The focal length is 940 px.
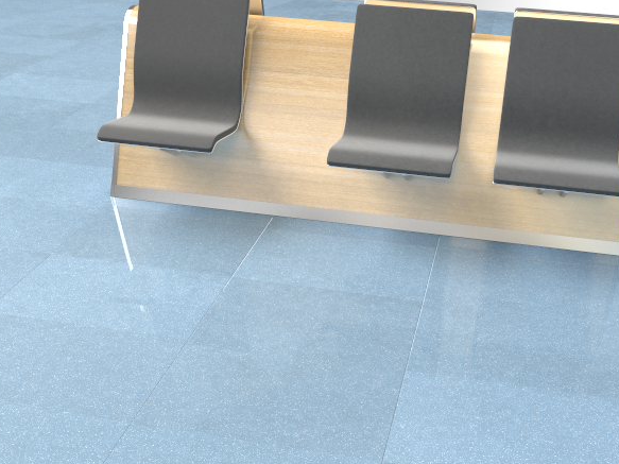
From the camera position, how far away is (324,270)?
3.69 m

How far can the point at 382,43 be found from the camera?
3984mm

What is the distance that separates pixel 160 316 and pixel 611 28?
83.8 inches

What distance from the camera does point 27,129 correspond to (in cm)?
519

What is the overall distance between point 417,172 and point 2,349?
5.41ft

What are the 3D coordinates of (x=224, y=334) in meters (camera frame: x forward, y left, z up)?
(3.21, 0.29, -0.35)

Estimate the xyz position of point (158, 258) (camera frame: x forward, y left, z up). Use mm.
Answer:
(3746, 596, -106)

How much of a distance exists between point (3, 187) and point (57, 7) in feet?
14.0

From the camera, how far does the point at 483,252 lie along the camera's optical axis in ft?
12.8

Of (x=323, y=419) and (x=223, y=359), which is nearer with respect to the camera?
(x=323, y=419)

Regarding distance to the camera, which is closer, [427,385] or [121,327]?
[427,385]

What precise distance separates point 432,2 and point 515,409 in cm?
200

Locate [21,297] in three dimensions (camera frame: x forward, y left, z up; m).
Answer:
(3.42, 1.03, -0.24)

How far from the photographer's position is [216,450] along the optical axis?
2.62 m

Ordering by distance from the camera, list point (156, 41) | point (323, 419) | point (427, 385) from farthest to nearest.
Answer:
point (156, 41) > point (427, 385) > point (323, 419)

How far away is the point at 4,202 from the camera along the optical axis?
4.23m

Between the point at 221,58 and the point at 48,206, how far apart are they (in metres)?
1.00

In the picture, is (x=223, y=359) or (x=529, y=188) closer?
(x=223, y=359)

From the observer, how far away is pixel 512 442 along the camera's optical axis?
8.82 feet

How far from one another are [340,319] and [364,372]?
355 millimetres

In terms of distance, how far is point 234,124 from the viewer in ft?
13.5

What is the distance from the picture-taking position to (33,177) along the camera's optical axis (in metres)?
4.52

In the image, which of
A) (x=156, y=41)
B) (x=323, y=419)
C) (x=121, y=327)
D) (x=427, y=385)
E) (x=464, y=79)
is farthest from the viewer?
(x=156, y=41)
